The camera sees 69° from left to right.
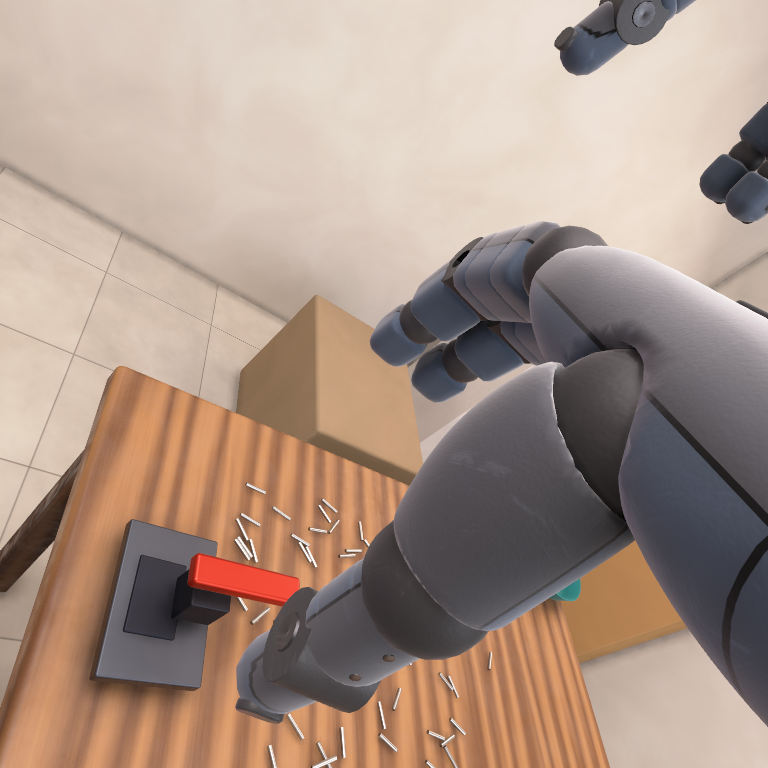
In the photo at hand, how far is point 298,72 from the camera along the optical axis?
1.74 metres

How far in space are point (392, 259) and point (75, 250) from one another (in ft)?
3.80

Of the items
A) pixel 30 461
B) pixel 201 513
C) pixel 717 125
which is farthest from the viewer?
pixel 717 125

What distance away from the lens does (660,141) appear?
2.02m

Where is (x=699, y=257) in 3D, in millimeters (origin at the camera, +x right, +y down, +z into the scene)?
(1379, -553, 2434)

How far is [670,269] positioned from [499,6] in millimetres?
1941

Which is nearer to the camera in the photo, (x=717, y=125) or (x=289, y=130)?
(x=289, y=130)

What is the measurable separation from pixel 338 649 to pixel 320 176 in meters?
2.08

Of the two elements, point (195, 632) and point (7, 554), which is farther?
point (7, 554)

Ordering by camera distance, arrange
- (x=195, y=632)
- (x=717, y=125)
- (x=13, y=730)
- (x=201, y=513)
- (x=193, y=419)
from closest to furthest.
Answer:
(x=13, y=730) < (x=195, y=632) < (x=201, y=513) < (x=193, y=419) < (x=717, y=125)

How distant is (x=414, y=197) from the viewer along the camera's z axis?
2.10 meters

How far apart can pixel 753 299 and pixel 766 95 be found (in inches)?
33.00

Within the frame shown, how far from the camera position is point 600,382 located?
0.07m

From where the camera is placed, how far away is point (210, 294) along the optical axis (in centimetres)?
224.6

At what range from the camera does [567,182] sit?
210.7 centimetres

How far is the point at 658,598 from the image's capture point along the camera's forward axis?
6.890 feet

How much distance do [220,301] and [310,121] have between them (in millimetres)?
797

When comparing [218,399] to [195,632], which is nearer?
[195,632]

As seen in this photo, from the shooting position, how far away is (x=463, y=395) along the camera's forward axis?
230.0cm

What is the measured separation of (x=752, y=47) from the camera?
5.921ft

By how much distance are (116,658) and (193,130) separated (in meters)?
1.72

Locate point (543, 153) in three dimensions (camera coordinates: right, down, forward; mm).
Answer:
(576, -833, 2012)

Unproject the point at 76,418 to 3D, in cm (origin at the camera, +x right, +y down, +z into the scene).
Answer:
(-86.0, 9.7, 155.8)
